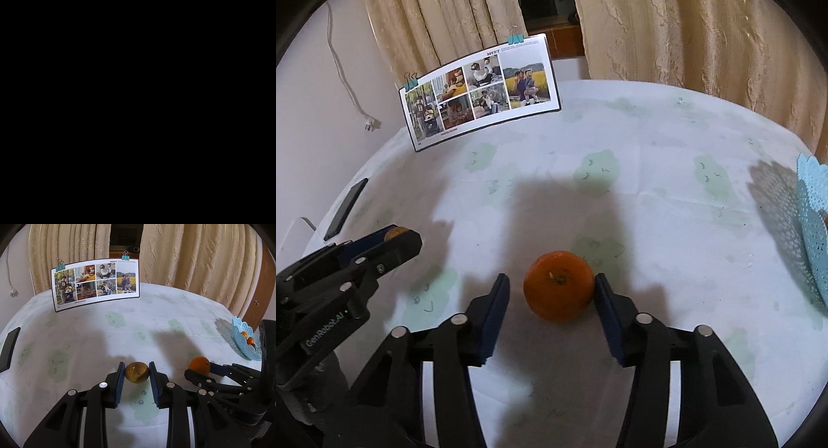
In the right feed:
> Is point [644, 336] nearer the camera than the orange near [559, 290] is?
Yes
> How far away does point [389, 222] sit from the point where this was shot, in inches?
8.4 in from the camera.
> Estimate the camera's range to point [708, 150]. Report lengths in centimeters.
Roughly 18.7 cm.
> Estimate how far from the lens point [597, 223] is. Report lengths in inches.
Depth: 6.1 in.
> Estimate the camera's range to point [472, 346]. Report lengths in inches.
It's about 2.5 in away.
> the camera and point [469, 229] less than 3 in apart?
No
